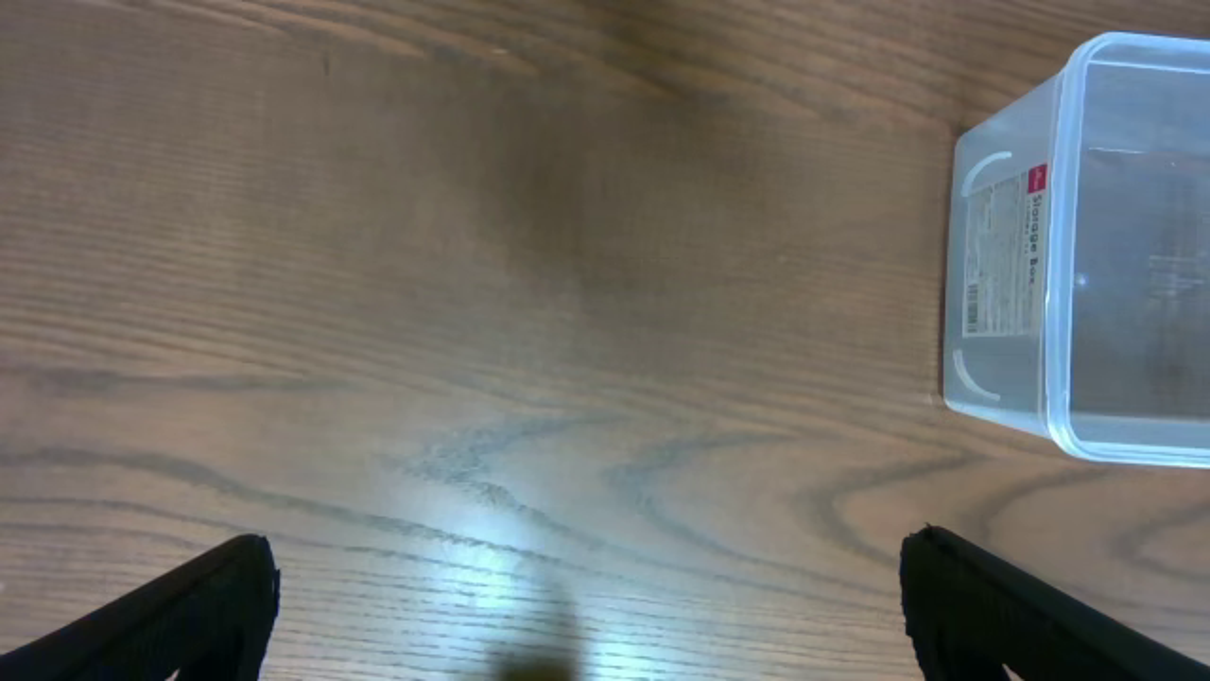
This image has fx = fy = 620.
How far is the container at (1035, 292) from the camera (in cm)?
26.4
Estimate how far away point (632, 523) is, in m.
0.343
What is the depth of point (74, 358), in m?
0.317
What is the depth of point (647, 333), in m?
0.344
